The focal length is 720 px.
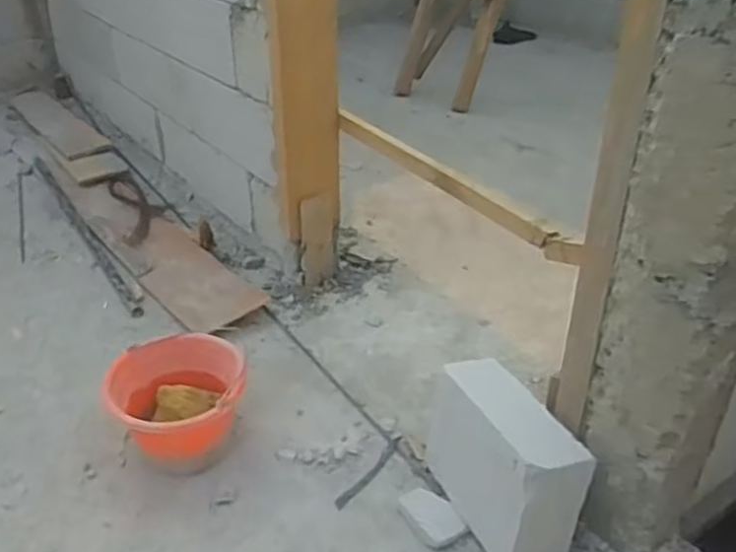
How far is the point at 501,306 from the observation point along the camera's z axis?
67.30 inches

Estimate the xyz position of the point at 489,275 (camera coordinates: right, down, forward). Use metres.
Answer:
(0.295, -0.004, 1.853)

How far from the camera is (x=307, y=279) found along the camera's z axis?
1.760 m

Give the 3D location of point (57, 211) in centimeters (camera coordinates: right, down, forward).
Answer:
(-95.9, -19.8, 213.2)

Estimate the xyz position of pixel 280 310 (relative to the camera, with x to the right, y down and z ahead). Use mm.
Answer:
(-207, 81, 1683)

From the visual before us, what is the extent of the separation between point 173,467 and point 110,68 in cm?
190.4

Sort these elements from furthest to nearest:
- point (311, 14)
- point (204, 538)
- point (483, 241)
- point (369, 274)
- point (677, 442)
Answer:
point (483, 241), point (369, 274), point (311, 14), point (204, 538), point (677, 442)

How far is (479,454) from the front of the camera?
110.0 centimetres

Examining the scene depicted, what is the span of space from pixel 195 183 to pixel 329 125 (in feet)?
2.447

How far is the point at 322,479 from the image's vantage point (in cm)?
125.3

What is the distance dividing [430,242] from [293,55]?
693 mm

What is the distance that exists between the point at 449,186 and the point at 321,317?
0.467 meters

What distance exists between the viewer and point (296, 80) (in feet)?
4.996

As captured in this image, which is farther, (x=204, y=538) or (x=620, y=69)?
(x=204, y=538)

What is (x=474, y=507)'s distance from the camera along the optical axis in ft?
3.743

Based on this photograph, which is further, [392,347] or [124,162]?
[124,162]

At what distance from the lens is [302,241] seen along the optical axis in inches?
67.22

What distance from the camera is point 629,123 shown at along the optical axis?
2.853 ft

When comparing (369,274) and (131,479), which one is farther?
(369,274)

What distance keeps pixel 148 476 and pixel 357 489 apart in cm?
36.7

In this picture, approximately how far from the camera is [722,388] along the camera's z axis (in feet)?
3.309

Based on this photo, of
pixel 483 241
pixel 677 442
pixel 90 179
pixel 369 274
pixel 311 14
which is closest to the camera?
pixel 677 442

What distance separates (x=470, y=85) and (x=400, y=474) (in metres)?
1.961
